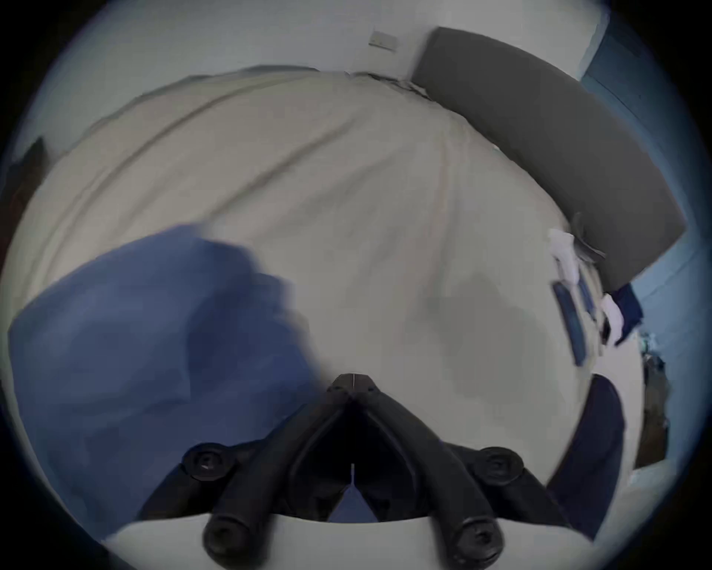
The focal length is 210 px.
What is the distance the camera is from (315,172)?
0.18 m

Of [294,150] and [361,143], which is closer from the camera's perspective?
[294,150]

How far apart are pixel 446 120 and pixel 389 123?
31.2 cm

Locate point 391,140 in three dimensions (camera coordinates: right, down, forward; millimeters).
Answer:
(52, -215, 263)

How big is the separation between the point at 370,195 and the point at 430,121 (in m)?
0.41

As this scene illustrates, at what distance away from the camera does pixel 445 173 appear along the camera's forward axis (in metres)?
0.26

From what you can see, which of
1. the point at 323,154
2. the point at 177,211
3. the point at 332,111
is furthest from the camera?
the point at 332,111

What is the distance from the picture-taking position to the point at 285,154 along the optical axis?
0.19m

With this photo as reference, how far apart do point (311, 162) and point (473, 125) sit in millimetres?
969

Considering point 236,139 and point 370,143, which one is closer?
point 236,139

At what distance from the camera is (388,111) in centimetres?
34.5

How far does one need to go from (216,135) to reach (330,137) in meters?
0.15

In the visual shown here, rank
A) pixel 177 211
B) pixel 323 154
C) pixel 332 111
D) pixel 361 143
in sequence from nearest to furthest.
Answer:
pixel 177 211 → pixel 323 154 → pixel 361 143 → pixel 332 111

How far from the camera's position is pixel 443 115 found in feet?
1.63

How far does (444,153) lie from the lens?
301 mm

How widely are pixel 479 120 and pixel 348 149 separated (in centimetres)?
90.6

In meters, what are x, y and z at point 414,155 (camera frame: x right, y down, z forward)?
(0.083, -0.187, 0.259)

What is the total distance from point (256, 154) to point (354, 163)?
10.6 centimetres

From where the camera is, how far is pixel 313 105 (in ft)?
0.90

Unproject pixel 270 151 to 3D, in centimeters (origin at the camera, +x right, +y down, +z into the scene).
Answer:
(-9.0, -14.1, 18.2)

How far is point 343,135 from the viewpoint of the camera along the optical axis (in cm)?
23.4

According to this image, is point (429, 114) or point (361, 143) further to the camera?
point (429, 114)

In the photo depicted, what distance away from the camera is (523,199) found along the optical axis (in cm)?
35.2
